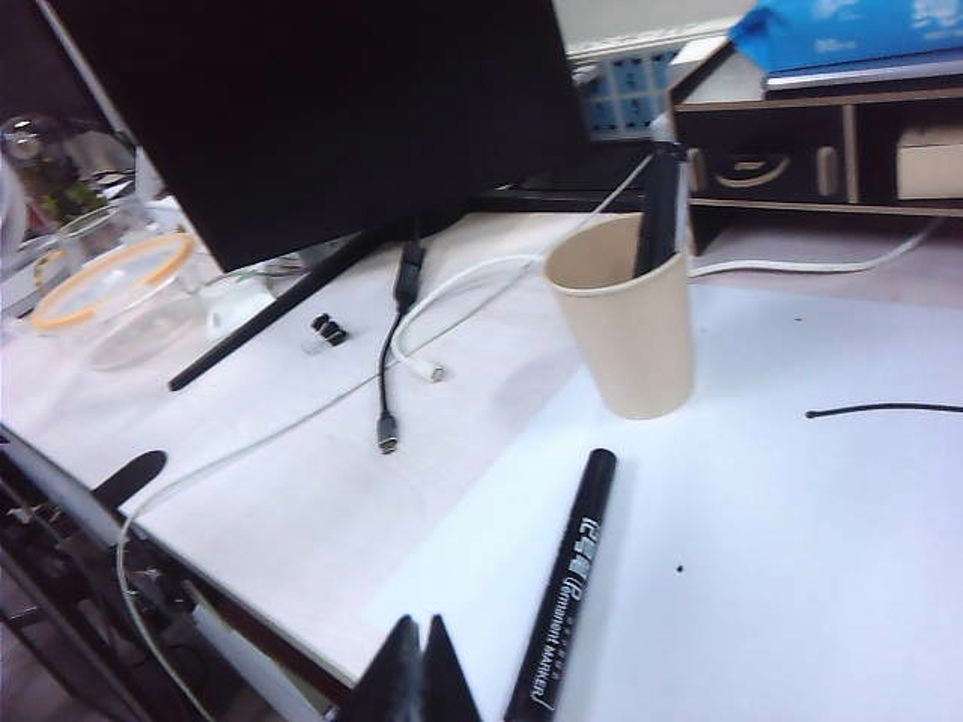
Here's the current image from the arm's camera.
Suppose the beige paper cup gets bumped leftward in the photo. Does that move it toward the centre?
yes

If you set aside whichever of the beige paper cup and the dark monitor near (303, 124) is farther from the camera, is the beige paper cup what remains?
yes

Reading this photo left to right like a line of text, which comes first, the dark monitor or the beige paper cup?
the dark monitor

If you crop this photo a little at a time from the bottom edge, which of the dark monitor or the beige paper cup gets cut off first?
the beige paper cup

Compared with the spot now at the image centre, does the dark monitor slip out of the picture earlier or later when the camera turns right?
earlier

